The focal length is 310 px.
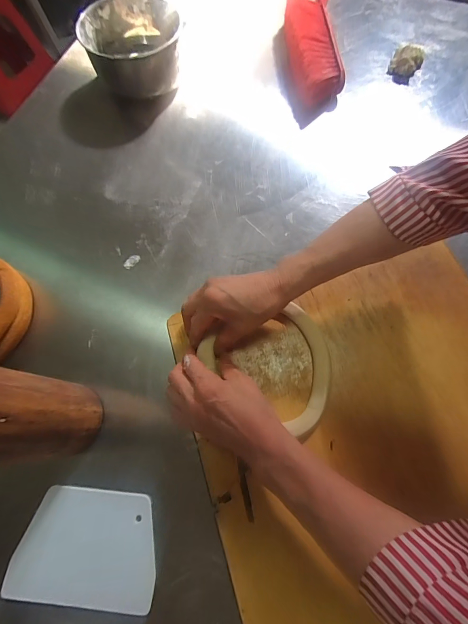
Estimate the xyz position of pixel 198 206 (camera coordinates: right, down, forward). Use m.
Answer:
(-0.051, -0.161, 0.482)

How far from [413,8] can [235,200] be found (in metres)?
0.615

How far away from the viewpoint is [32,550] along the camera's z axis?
34.6cm

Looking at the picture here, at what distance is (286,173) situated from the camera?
0.493 m

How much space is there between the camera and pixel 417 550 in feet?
0.674

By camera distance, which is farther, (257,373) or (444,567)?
(257,373)

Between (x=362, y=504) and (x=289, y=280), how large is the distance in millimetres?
209

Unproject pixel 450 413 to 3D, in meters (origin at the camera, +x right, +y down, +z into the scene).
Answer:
(0.260, 0.122, 0.355)

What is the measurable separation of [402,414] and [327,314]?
0.490 feet

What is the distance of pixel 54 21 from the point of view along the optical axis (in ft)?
5.945

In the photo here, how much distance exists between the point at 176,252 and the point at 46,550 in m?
0.371

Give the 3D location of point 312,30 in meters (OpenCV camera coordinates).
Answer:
(0.141, -0.494, 0.535)

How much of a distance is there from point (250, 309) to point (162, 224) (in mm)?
227

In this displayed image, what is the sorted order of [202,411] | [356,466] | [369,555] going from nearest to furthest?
[369,555] < [202,411] < [356,466]

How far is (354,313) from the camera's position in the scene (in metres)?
0.400

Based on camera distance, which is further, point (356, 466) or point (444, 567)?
point (356, 466)

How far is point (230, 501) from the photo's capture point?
0.341 meters

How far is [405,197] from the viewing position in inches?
11.10

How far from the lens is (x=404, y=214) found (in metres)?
0.283

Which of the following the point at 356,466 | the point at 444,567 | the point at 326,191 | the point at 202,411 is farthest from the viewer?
the point at 326,191

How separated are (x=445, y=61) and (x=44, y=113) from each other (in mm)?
742

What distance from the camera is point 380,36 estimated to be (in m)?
0.600
